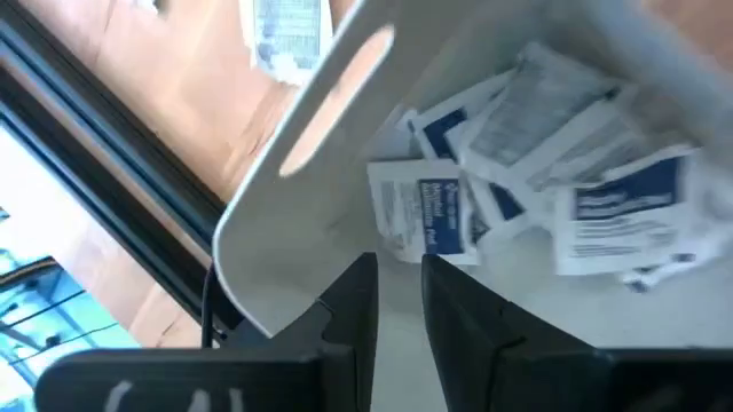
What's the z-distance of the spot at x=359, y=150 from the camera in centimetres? 16.9 centimetres
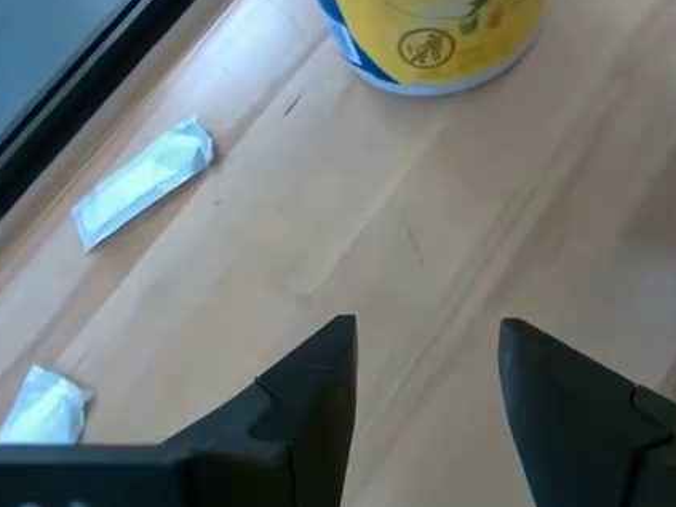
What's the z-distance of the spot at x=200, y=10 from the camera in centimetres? 31.8 centimetres
